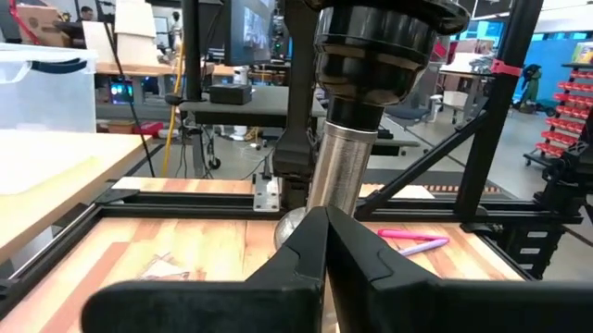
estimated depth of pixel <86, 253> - 47.1 centimetres
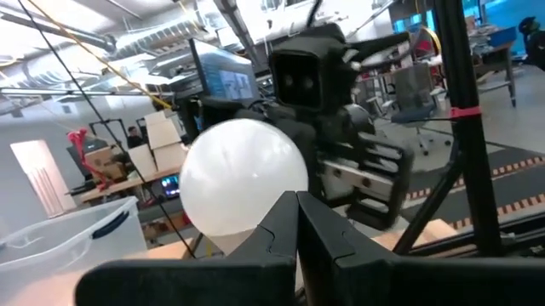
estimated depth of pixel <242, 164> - 13.6 centimetres
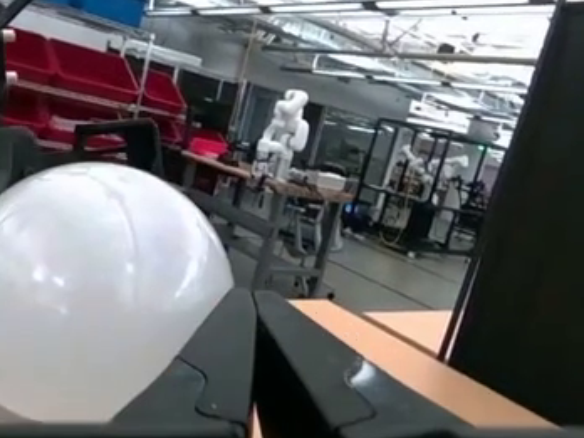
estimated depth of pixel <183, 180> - 416.1 centimetres
